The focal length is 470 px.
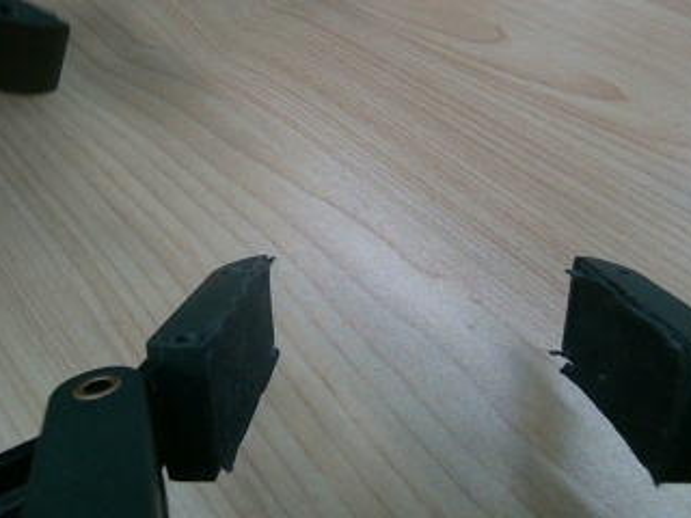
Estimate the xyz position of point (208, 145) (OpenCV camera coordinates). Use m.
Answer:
(-0.049, -0.041, 0.171)

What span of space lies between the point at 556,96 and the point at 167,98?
145 mm

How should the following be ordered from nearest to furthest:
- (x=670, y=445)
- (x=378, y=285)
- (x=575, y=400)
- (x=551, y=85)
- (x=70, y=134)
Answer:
1. (x=670, y=445)
2. (x=575, y=400)
3. (x=378, y=285)
4. (x=551, y=85)
5. (x=70, y=134)

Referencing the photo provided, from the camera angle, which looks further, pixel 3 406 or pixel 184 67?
pixel 184 67

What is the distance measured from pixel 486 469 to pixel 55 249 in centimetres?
14.7

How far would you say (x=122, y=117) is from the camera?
185 mm

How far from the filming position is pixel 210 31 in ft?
0.666

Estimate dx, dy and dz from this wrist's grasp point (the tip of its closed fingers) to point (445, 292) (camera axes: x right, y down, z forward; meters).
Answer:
(0.011, 0.003, 0.020)

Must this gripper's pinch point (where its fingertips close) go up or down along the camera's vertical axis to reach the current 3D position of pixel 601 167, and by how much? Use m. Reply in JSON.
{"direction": "up", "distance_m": 0.036}

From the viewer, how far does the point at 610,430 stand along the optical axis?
10.8 cm

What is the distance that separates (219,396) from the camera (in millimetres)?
71

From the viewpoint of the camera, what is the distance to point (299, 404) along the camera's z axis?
0.123 metres

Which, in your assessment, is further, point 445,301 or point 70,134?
point 70,134

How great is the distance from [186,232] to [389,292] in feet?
0.228

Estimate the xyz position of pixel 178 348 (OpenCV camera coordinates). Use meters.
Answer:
(-0.023, 0.012, 0.067)

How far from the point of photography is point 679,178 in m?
0.137

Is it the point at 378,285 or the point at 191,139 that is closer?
the point at 378,285

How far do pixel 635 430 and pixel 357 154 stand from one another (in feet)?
0.381

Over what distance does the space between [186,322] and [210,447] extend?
19 millimetres

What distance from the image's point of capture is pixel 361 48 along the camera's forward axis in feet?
0.605

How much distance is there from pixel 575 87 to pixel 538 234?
0.208 feet

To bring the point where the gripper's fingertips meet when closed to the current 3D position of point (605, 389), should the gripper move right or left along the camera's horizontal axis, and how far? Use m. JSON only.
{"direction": "right", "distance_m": 0.029}

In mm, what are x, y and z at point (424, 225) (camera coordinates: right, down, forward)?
(24, -10, 143)

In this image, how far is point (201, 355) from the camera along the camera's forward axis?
67 millimetres

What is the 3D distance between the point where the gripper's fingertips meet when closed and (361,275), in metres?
0.029

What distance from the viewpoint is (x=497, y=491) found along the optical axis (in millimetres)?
106

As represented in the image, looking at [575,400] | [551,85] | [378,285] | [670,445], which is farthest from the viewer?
[551,85]
